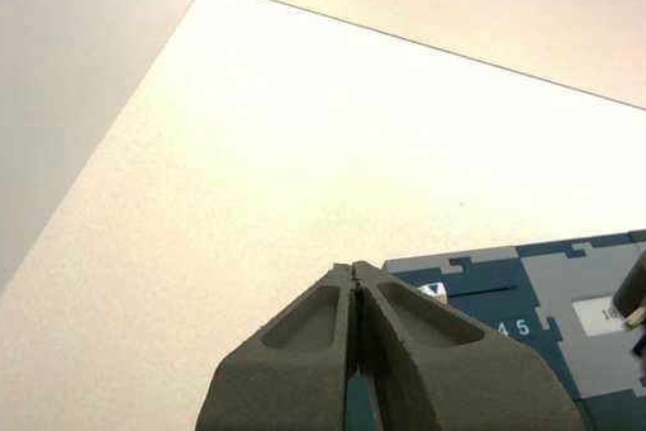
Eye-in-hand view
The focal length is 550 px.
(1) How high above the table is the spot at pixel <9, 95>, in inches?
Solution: 5.0
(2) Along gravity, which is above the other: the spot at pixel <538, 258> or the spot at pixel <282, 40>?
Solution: spot at pixel <538, 258>
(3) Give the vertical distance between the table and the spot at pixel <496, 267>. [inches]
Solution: 3.3
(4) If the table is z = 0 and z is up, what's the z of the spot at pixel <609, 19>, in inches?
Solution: 3.7
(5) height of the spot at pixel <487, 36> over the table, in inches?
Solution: 1.3
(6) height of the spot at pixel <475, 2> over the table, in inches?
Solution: 2.7
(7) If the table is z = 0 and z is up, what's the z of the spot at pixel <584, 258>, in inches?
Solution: 3.3
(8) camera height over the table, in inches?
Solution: 16.0
